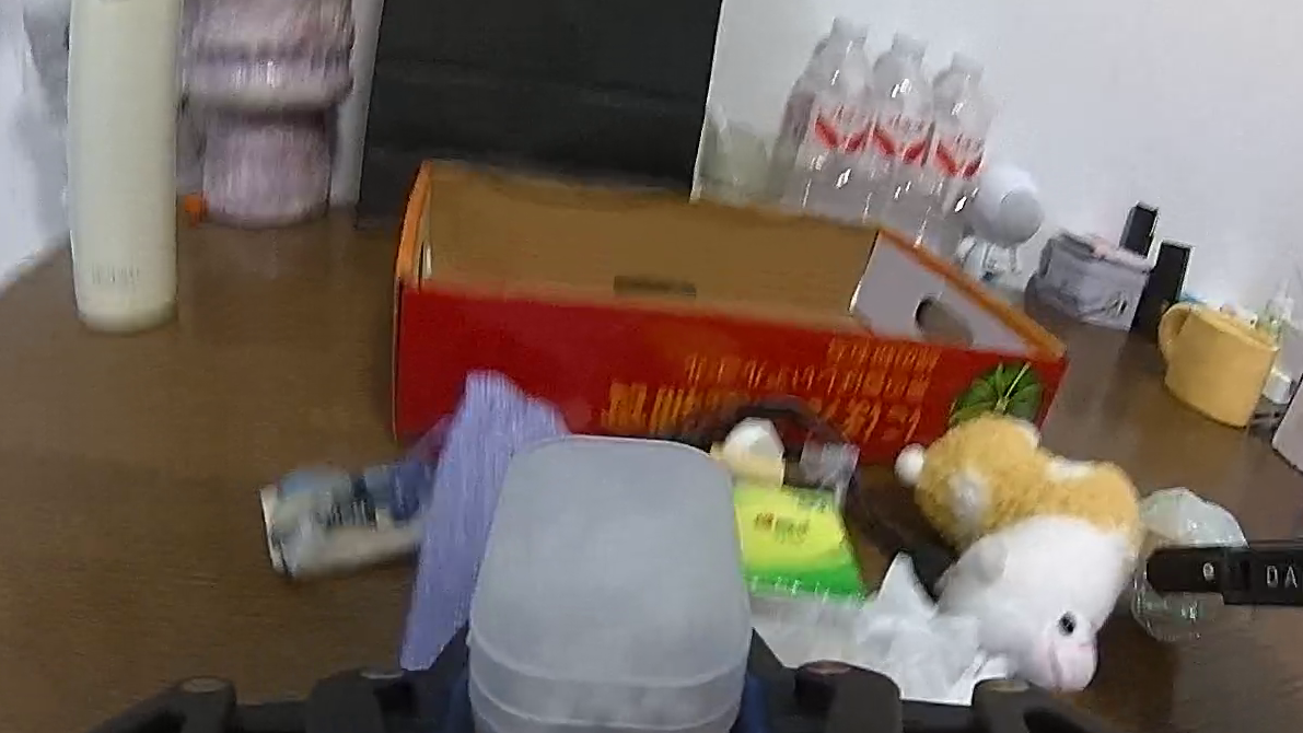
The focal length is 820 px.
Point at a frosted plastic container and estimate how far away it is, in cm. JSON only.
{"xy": [605, 607], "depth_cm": 10.7}
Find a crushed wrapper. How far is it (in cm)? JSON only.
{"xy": [338, 521], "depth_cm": 26.0}
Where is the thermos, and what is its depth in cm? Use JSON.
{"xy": [126, 136], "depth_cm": 34.7}
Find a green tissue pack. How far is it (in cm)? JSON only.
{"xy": [792, 542], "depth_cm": 28.1}
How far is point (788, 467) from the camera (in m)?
0.342
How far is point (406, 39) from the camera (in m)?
0.536
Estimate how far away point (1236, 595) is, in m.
0.207
